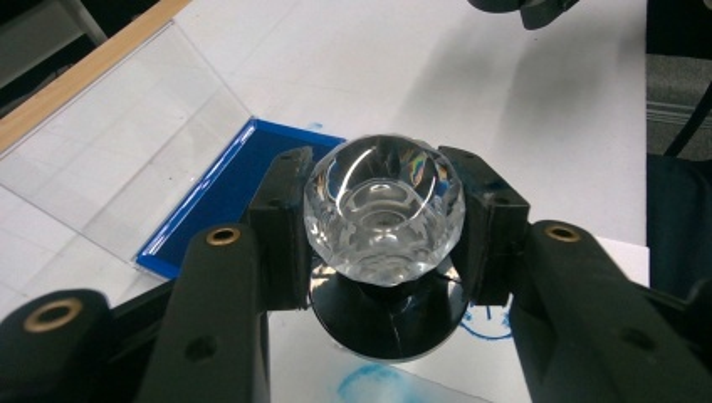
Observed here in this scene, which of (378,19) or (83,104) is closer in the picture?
(83,104)

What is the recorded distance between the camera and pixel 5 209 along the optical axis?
11.20 inches

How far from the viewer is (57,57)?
1.50 m

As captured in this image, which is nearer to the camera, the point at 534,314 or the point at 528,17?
the point at 534,314

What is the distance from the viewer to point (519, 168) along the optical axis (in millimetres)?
241

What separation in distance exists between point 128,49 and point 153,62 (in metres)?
0.28

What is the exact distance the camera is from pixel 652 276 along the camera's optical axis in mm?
247

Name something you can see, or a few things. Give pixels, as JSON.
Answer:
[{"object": "stamp", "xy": [383, 209]}]

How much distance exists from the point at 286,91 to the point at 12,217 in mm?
234

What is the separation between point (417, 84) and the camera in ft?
1.01

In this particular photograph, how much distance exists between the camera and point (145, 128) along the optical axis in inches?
9.19

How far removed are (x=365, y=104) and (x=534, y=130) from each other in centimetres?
13.0

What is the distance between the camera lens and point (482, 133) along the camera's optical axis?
264 millimetres

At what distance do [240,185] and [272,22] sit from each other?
245 mm

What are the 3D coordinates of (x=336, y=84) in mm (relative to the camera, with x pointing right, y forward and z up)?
(-17, 320, 103)

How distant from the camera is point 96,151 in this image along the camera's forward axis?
0.693 feet

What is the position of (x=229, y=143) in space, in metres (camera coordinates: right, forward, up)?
(-0.094, 0.269, 0.043)

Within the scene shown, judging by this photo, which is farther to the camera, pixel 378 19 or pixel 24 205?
pixel 378 19
